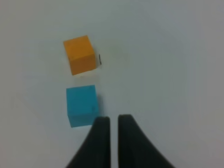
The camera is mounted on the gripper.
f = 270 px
Input: am I lined up on the orange cube near (x=79, y=54) to within 40 millimeters
Output: No.
Input: Estimate how far the blue cube near (x=82, y=105) sits to the left or right of the gripper tips. Answer in mm. No need to be exact.
Output: Left 22 millimeters.
Input: What's the z-distance of the blue cube near (x=82, y=105) from the camera? Answer in mm. No need to be exact.
Output: 352 millimeters.
